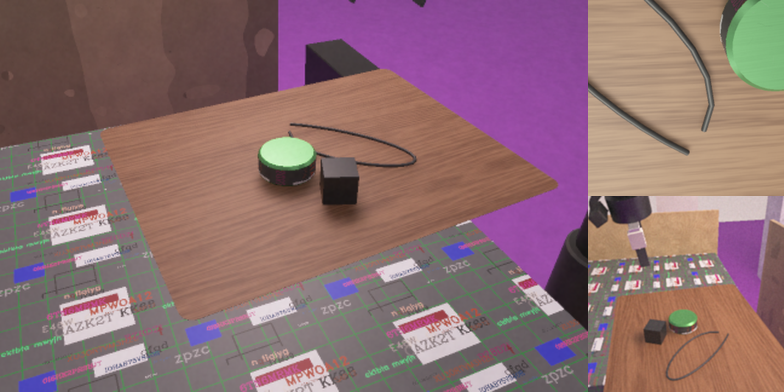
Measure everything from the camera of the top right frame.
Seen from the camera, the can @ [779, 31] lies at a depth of 0.34m.
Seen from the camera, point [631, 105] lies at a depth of 0.40m.
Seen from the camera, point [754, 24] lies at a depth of 0.34m.
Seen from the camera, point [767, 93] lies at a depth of 0.41m.
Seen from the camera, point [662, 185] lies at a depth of 0.45m.
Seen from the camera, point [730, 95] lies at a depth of 0.41m.
